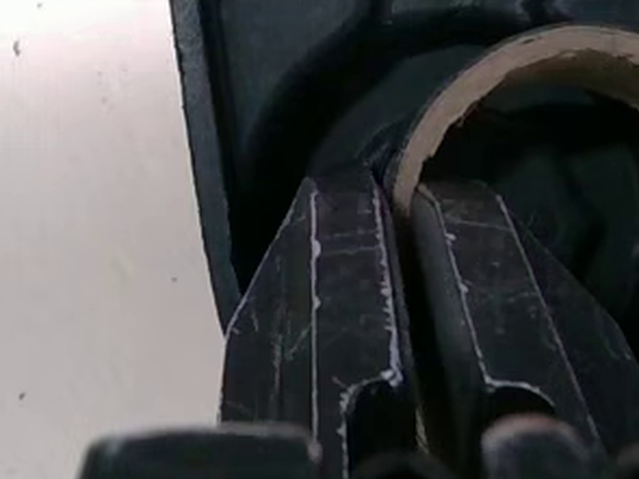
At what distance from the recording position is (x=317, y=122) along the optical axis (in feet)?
0.392

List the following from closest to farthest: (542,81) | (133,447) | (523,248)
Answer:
(133,447) < (523,248) < (542,81)

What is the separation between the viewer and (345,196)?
0.105 metres

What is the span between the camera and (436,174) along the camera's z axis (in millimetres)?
115

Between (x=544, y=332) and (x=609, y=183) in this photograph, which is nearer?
(x=544, y=332)

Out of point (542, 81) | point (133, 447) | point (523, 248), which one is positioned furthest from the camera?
point (542, 81)

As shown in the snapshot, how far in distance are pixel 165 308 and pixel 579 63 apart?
68mm

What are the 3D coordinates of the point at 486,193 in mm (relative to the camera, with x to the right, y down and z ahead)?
(20, -6, 103)

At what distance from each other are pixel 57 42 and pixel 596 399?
9.6cm

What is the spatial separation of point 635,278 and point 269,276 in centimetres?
5.8

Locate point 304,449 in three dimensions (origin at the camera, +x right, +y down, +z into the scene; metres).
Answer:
(-0.001, 0.015, 0.062)

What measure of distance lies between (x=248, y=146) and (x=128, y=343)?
1.42 inches

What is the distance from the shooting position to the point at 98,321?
129 millimetres

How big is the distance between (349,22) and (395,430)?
2.27 inches

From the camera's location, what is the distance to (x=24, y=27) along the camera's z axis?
12.7 cm

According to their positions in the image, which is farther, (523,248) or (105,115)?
(105,115)

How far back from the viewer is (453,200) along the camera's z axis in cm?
10.1

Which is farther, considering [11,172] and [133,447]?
[11,172]

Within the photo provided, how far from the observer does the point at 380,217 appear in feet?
0.322

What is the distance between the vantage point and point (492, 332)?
69 millimetres

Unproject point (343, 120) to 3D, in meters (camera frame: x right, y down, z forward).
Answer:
(0.003, -0.017, 0.120)

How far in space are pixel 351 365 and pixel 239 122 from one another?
2.21 inches

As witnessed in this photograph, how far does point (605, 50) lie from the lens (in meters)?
0.101
